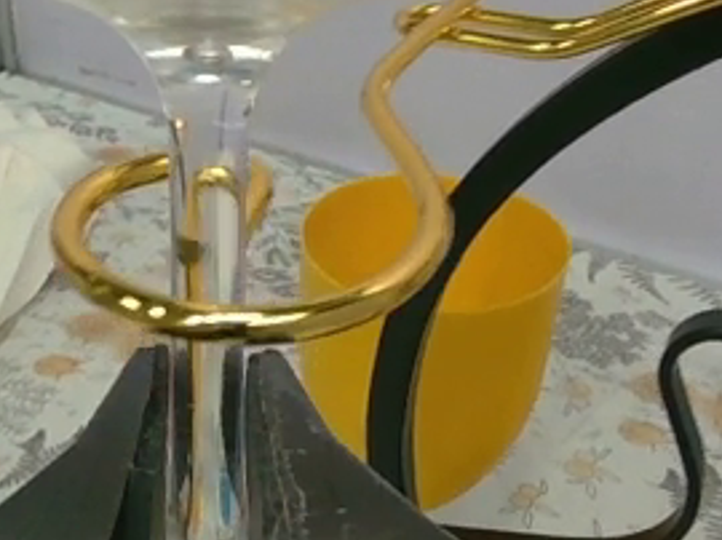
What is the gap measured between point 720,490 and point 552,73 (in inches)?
11.21

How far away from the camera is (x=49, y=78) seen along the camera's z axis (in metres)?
0.895

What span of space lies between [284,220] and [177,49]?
559 mm

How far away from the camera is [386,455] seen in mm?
269

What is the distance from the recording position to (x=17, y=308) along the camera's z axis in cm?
54.5

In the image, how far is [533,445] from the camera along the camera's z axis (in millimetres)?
498

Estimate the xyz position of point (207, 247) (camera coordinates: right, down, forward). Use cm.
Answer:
(-1.8, -0.3, 11.8)

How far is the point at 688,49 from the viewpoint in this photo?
0.649 feet

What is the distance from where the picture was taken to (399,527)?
8.7 centimetres

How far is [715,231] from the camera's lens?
66.0 cm

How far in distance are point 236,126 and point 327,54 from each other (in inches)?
24.98

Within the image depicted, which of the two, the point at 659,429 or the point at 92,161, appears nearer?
the point at 659,429

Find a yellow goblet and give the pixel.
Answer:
[477, 311]

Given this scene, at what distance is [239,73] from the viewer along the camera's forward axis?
11.3cm

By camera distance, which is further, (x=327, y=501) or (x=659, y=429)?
(x=659, y=429)

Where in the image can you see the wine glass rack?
[557, 110]

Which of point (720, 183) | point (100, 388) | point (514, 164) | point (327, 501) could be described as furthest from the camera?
point (720, 183)

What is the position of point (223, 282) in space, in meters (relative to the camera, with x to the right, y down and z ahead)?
(-0.016, 0.001, 0.119)

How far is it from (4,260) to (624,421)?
1.073ft
